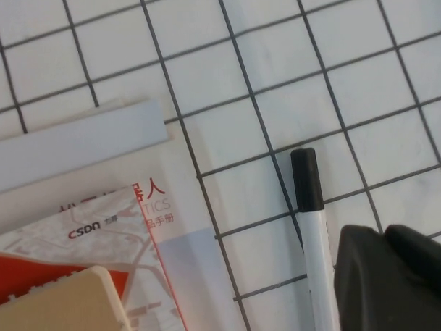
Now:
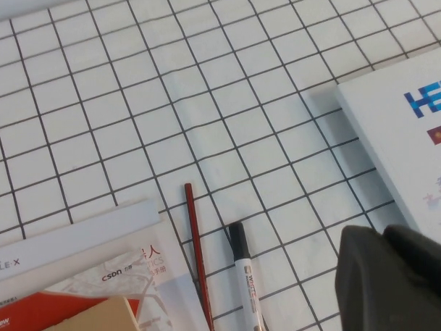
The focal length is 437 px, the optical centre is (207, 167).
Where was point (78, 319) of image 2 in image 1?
[28, 301]
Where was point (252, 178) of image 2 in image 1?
[326, 71]
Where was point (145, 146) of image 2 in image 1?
[146, 4]
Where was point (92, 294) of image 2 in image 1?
[53, 258]
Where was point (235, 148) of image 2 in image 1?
[302, 14]
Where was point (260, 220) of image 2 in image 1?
[334, 145]
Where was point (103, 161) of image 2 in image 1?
[74, 26]
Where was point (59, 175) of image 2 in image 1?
[3, 48]
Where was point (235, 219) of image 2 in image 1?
[292, 140]
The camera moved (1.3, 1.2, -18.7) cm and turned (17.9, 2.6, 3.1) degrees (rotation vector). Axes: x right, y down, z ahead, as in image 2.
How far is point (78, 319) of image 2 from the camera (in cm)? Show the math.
In image 1: (28, 301)
Lens distortion: small
Without the rotation = (28, 301) rotated by (-17.9, -2.6, -3.1) degrees = (-16, 491)
Disparity in y = 491 − 319 = 172 px
Pixels from centre = 491 − 167 = 324 px
Depth = (focal length × move down − pixels from centre × move ahead) / disparity = (437 × 1.2 − 324 × (-18.7)) / 172 = (524.4 − (-6058.8)) / 172 = 6583.2 / 172 = 38.3 cm
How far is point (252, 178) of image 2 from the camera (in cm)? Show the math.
In image 1: (326, 71)
Lens distortion: small
Without the rotation = (326, 71) rotated by (-17.9, -2.6, -3.1) degrees = (301, 204)
Disparity in x = 301 − 252 = 49 px
Pixels from centre = 301 − 207 = 94 px
Depth = (focal length × move right − pixels from centre × move ahead) / disparity = (437 × 1.3 − 94 × (-18.7)) / 49 = (568.1 − (-1757.8)) / 49 = 2325.9 / 49 = 47.5 cm
